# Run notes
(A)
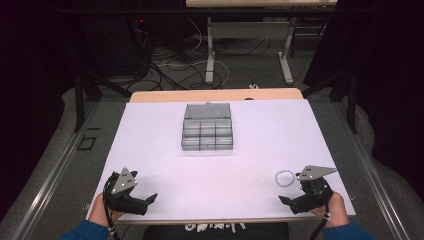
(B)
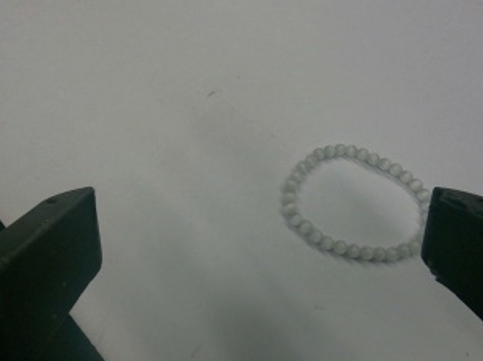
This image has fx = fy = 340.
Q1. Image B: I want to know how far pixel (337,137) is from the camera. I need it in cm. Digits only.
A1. 18.0

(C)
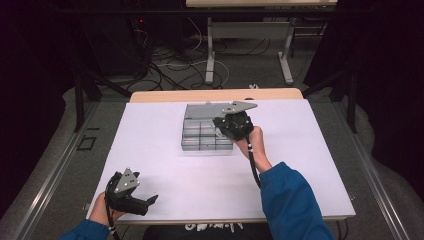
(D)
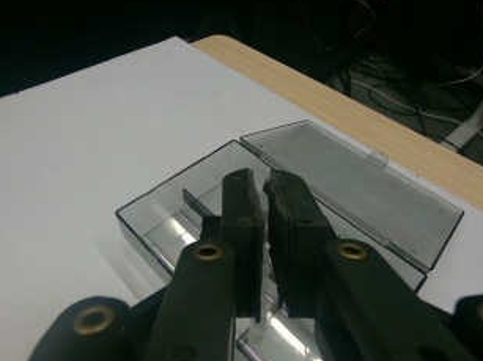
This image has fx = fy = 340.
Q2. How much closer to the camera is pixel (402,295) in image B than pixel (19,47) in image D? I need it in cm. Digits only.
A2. 30.9

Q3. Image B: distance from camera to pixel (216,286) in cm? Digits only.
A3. 14.6

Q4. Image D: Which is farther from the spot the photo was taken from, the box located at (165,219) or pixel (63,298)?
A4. box located at (165,219)

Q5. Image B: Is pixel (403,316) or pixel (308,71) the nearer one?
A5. pixel (403,316)

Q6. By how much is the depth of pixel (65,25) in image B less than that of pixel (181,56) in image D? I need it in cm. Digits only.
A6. 28.3

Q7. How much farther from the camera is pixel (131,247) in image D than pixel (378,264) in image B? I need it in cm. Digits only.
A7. 12.2

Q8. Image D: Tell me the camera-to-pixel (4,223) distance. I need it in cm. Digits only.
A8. 28.0

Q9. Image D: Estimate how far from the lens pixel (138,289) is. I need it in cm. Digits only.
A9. 25.1

